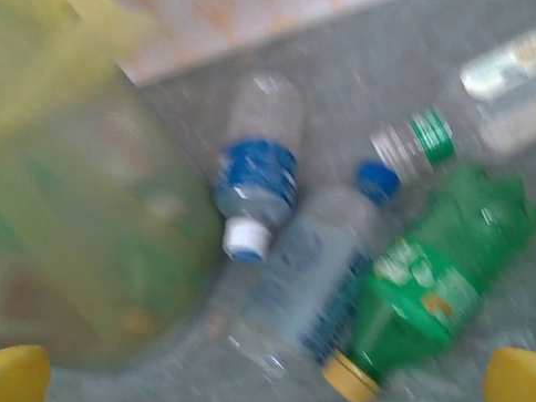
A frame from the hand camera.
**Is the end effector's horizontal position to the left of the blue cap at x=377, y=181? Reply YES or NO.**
YES

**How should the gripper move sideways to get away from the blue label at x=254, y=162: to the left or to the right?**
Right

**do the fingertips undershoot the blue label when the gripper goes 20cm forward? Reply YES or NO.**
YES

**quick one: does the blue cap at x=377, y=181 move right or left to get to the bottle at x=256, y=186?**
Left

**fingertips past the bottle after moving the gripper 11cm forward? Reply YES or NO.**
NO

